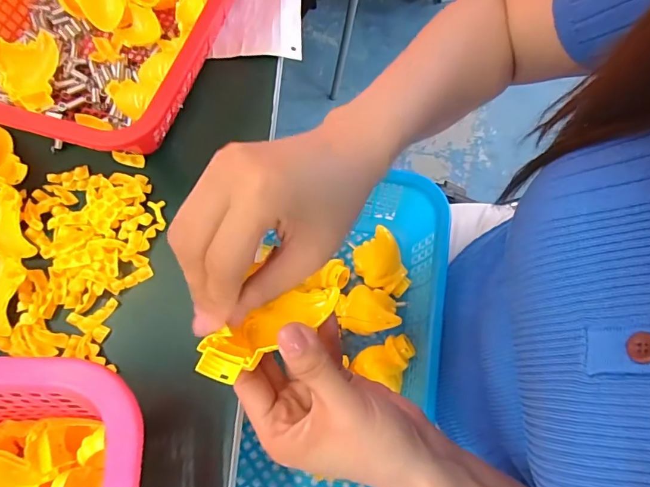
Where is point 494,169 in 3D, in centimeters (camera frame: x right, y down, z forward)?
(49.9, -21.7, 126.4)

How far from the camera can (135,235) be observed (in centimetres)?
36.1

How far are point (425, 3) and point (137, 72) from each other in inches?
51.31

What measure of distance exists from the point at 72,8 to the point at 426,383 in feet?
1.520

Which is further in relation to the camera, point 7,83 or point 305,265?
point 7,83

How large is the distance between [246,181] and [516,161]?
1.226 metres

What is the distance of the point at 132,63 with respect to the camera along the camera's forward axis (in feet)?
1.387

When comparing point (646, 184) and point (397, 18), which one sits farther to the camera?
point (397, 18)

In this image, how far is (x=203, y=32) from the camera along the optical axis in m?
0.376

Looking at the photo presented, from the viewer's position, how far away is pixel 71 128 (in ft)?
1.045

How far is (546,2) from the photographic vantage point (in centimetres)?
30.0

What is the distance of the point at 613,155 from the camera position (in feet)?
0.651

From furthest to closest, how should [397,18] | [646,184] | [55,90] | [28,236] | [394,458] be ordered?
[397,18] > [55,90] > [28,236] > [394,458] > [646,184]

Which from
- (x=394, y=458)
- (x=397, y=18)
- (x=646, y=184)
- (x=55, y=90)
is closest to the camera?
(x=646, y=184)

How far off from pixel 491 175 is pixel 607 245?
1145mm

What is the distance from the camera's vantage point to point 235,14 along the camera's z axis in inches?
17.61

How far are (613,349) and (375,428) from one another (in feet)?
0.379

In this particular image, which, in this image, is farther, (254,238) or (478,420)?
(478,420)

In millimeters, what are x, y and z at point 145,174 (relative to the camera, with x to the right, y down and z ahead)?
(-151, -58, 385)

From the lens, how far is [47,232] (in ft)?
1.194

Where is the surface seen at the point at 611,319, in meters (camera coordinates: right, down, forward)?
(0.125, 0.033, 0.186)

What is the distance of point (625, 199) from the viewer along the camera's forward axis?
18.7 cm

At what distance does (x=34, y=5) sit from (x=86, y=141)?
8.47 inches
